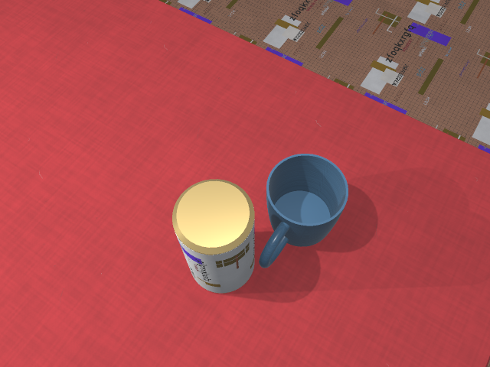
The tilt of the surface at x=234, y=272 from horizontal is 90°.
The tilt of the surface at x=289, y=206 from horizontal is 0°.
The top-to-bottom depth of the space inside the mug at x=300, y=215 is 6.6 cm.
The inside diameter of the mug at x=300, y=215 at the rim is 7.3 cm.
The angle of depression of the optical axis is 62°.
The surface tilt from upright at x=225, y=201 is 90°.
